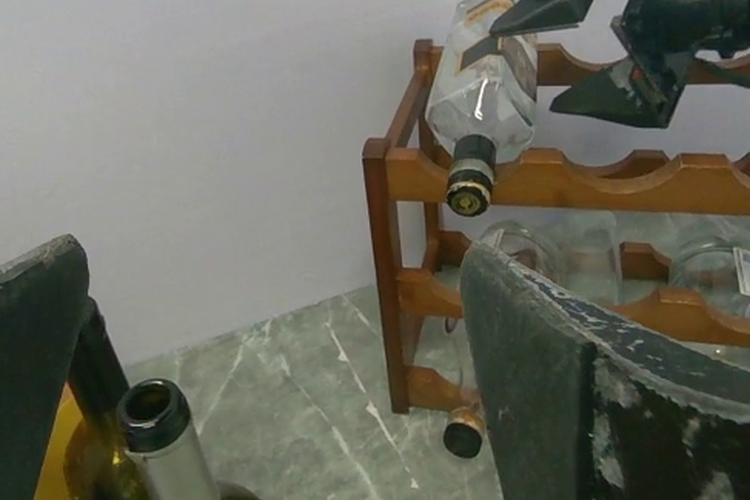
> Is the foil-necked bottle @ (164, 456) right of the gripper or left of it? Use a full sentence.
In the photo, the foil-necked bottle @ (164, 456) is found to the left of the gripper.
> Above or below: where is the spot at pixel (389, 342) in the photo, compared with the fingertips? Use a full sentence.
In the photo, the spot at pixel (389, 342) is below the fingertips.
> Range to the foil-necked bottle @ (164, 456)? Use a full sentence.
The distance from the camera to the foil-necked bottle @ (164, 456) is 26.5cm.
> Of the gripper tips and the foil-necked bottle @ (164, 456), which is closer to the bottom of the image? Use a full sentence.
The foil-necked bottle @ (164, 456) is nearer the bottom of the image than the gripper tips.
